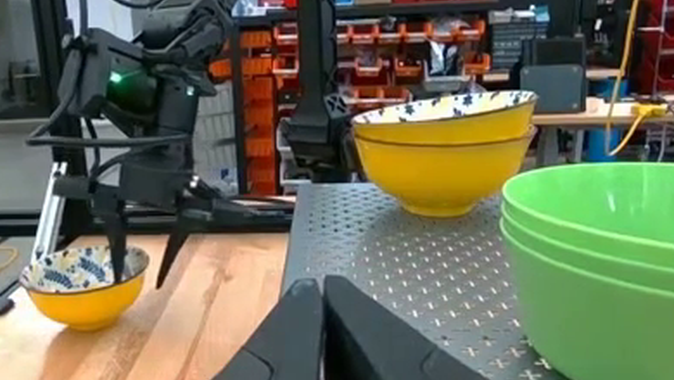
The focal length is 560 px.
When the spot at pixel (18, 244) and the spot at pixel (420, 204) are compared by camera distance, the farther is the spot at pixel (18, 244).
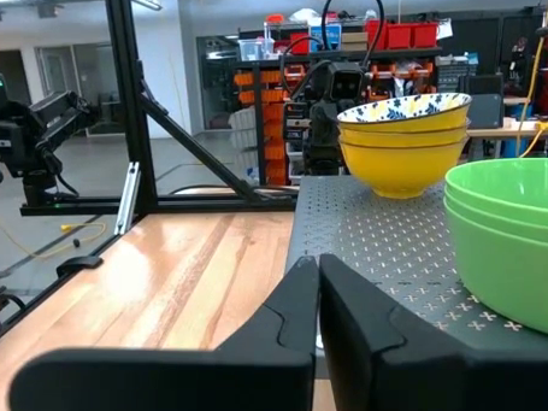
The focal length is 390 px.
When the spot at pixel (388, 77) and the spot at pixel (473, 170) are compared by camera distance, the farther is the spot at pixel (388, 77).
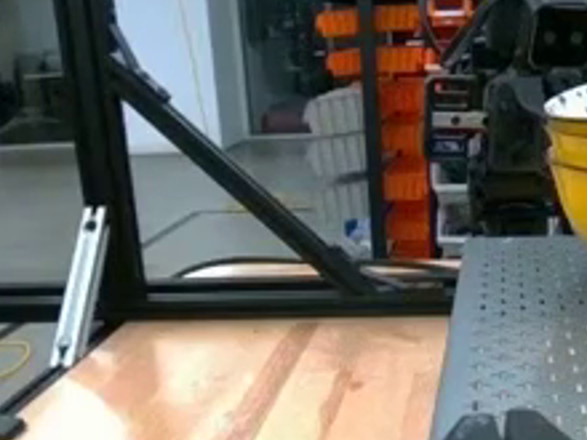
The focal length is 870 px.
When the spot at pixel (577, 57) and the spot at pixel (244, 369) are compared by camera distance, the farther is the spot at pixel (244, 369).
